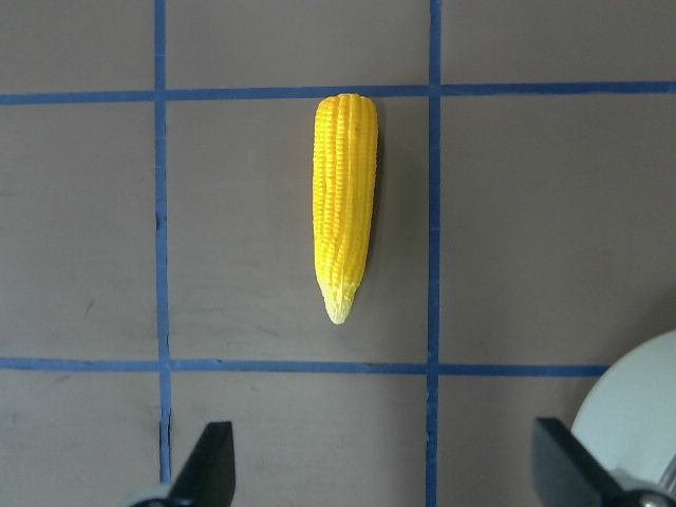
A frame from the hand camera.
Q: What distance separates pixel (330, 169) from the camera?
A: It's 15.3 inches away.
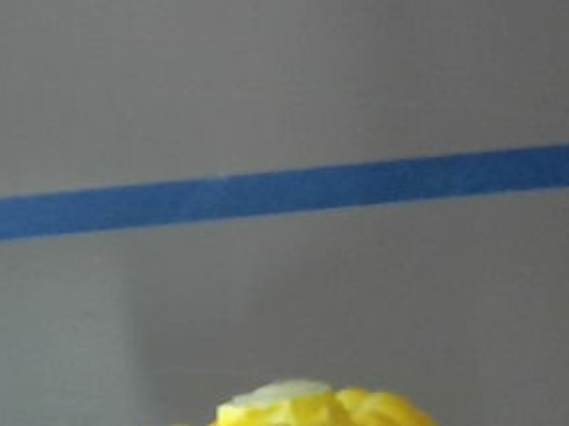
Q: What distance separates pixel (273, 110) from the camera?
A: It's 8.2 inches away.
